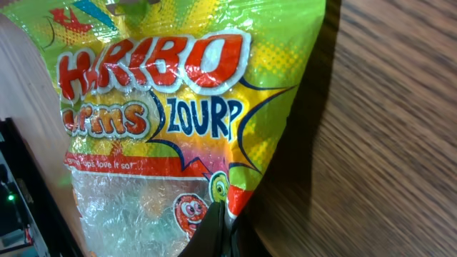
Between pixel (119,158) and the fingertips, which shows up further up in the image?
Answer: Pixel (119,158).
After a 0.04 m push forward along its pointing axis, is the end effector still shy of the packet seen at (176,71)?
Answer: No.
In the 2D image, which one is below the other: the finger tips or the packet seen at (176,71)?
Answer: The finger tips.
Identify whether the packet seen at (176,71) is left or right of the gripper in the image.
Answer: Left.
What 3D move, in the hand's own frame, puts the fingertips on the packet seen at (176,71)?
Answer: Left 0.019 m, up 0.054 m and forward 0.019 m.
